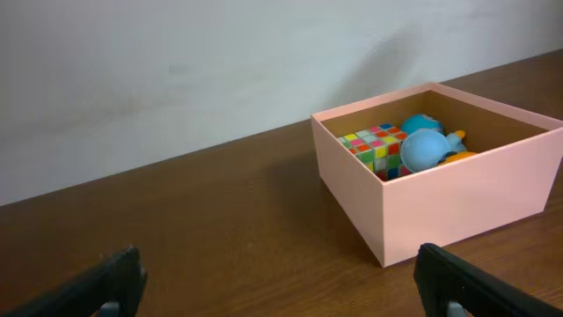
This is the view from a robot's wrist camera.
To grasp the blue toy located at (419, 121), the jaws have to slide right.
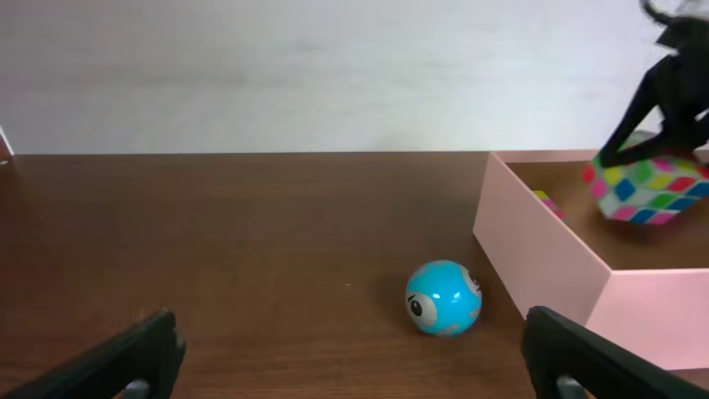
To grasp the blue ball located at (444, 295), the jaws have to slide right.
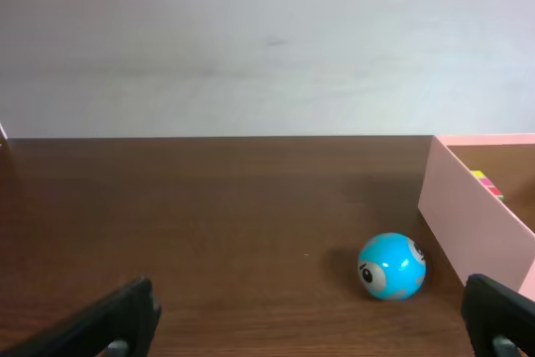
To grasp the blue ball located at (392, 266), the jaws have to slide right.
